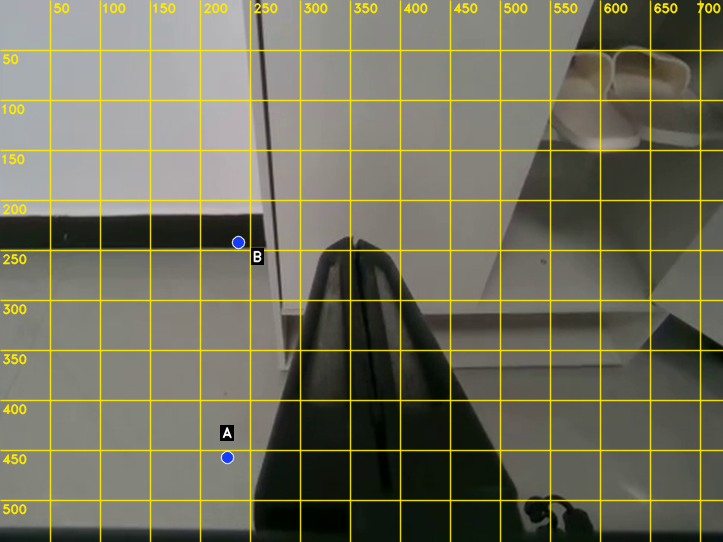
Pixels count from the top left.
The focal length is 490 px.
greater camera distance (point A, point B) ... point B
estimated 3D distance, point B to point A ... 37.5 centimetres
